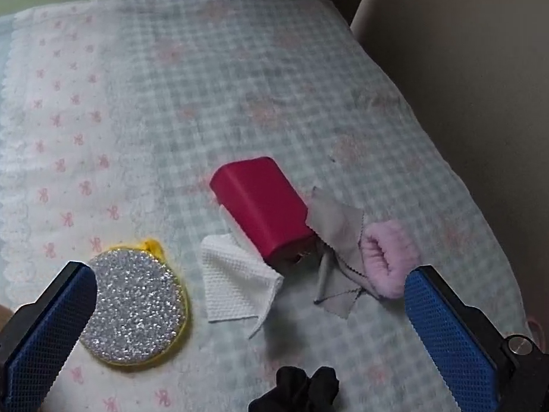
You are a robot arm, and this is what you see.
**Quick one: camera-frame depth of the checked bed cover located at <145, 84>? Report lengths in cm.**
43.8

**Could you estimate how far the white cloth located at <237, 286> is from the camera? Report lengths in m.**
0.322

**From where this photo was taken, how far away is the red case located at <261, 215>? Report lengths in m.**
0.322

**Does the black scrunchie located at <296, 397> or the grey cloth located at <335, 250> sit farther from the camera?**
grey cloth

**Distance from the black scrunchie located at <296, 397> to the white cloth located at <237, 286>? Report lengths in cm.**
11.6

